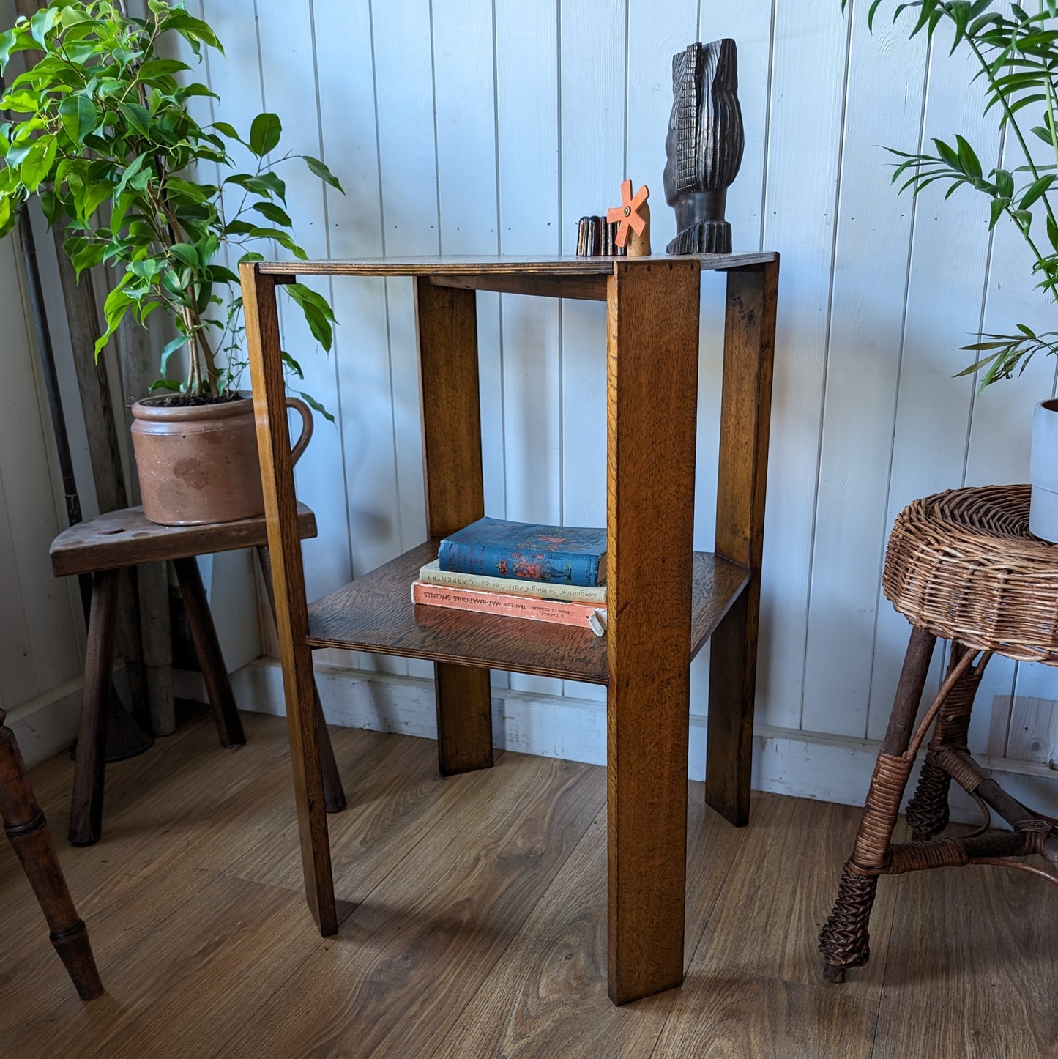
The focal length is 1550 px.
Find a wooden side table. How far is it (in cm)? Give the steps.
Position in the image: (638, 560)
Endpoints: (522, 258), (618, 1000)
Size in the image = sqrt((618 - 522)^2 + (1000 - 258)^2) = 748 px
Physical size ≈ 65.1 cm
Depth = focal length * physical size / size in the image = 1550 * 65.1 / 748 = 134.9 cm
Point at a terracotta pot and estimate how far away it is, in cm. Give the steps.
Position in the image: (202, 461)
Endpoints: (137, 467), (306, 444)
Size in the image = sqrt((306 - 137)^2 + (467 - 444)^2) = 171 px
Physical size ≈ 17.5 cm
Depth = focal length * physical size / size in the image = 1550 * 17.5 / 171 = 158.6 cm
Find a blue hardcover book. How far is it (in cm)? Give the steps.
Position in the image: (526, 552)
Endpoints: (439, 548), (605, 556)
Size in the image = sqrt((605 - 439)^2 + (556 - 548)^2) = 166 px
Physical size ≈ 15.2 cm
Depth = focal length * physical size / size in the image = 1550 * 15.2 / 166 = 141.9 cm
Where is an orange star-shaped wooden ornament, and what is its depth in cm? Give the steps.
Position in the image: (631, 214)
Endpoints: (629, 250), (631, 182)
Size in the image = sqrt((631 - 629)^2 + (250 - 182)^2) = 68 px
Physical size ≈ 5.7 cm
Depth = focal length * physical size / size in the image = 1550 * 5.7 / 68 = 129.9 cm
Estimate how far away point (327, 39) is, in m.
1.665
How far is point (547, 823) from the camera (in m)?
1.651
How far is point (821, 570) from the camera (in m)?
1.634
